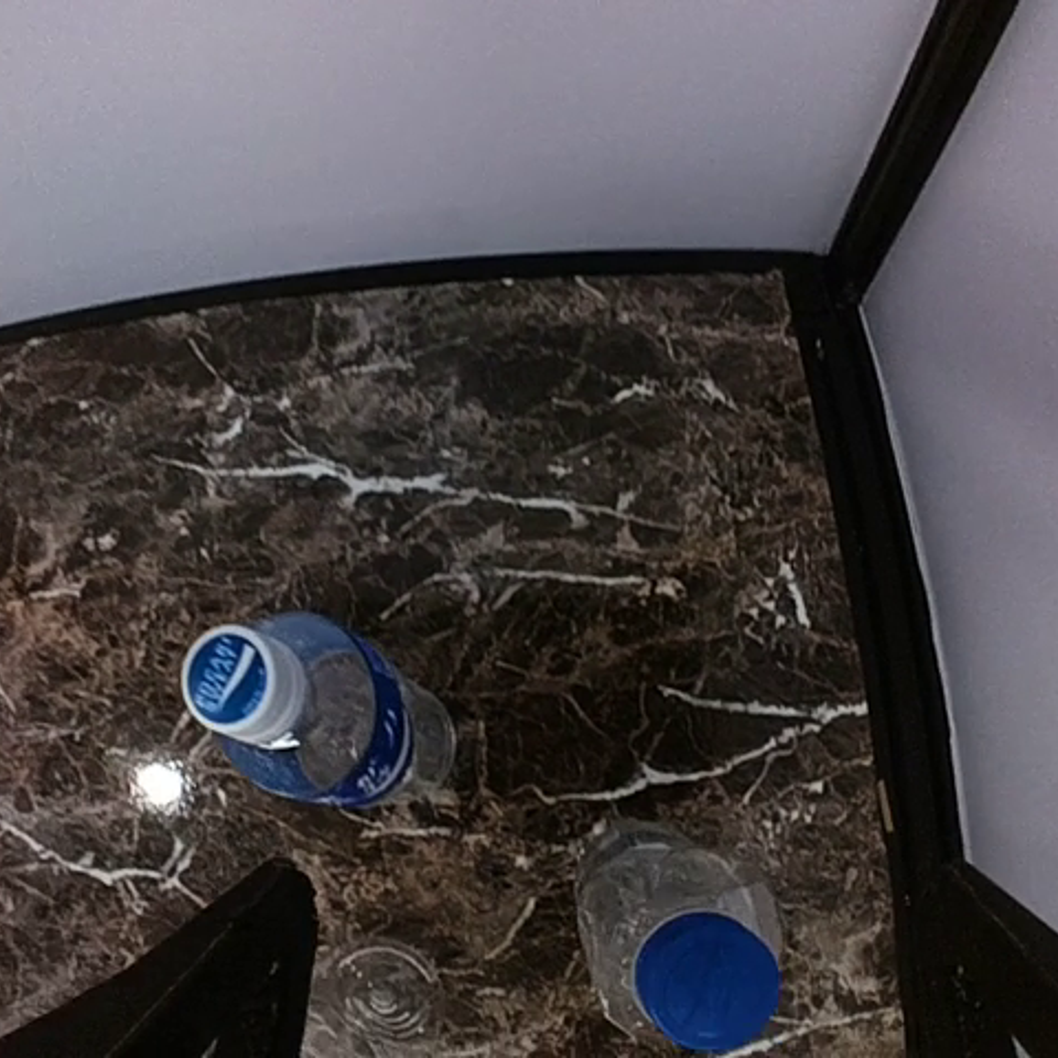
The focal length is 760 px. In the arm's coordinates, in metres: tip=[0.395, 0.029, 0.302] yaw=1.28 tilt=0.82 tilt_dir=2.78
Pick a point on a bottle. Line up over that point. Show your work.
Bottle: at (677, 924)
Where the gripper would land: (577, 840)
Offset right in the image ≈ 0.017 m
Offset up in the image ≈ -0.013 m
Image right, in the arm's axes = (cos(yaw), sin(yaw)) = (cos(1.28), sin(1.28)) = (0.287, 0.958)
Image up, in the arm's axes = (-sin(yaw), cos(yaw)) = (-0.958, 0.287)
Move = offset right × image right + offset up × image up = 0.017 × (0.287, 0.958) + (-0.013) × (-0.958, 0.287) = (0.017, 0.013) m
Target = tip + move = (0.395, 0.029) + (0.017, 0.013) = (0.412, 0.042) m
Distance to move = √(0.017² + 0.013²) = 0.021 m
Lined up already (within 0.02 m)? 0.021 ≥ 0.02, so no
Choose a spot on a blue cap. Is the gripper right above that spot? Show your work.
Blue cap: at (708, 975)
Where the gripper would land: (577, 840)
Offset right in the image ≈ 0.024 m
Offset up in the image ≈ -0.024 m
Image right, in the arm's axes = (cos(yaw), sin(yaw)) = (cos(1.28), sin(1.28)) = (0.287, 0.958)
Image up, in the arm's axes = (-sin(yaw), cos(yaw)) = (-0.958, 0.287)
Move = offset right × image right + offset up × image up = 0.024 × (0.287, 0.958) + (-0.024) × (-0.958, 0.287) = (0.030, 0.016) m
Target = tip + move = (0.395, 0.029) + (0.030, 0.016) = (0.425, 0.045) m
Distance to move = √(0.030² + 0.016²) = 0.034 m
Lined up (within 0.02 m)? 0.034 ≥ 0.02, so no
